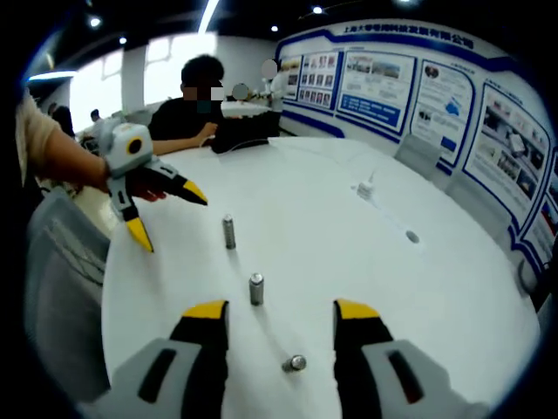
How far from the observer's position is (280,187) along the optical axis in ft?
1.422

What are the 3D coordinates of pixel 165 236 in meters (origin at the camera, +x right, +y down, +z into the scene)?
(-0.203, 0.035, 0.272)

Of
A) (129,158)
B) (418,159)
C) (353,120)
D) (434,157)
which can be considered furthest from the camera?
(353,120)

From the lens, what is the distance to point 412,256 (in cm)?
29.5

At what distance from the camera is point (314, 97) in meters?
2.754

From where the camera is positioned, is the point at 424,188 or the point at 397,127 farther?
the point at 397,127

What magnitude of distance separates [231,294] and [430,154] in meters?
1.931

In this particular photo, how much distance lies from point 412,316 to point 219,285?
290 millimetres

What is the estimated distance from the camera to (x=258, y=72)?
3.428m

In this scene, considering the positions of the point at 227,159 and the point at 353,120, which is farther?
the point at 353,120

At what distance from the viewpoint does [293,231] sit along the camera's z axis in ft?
1.046

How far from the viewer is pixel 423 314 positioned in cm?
19.4

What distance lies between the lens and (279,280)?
0.240 metres

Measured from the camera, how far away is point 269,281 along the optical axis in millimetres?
237

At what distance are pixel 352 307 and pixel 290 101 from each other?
4.165 m

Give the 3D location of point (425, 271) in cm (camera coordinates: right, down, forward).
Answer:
(27.8, 10.7, 26.5)

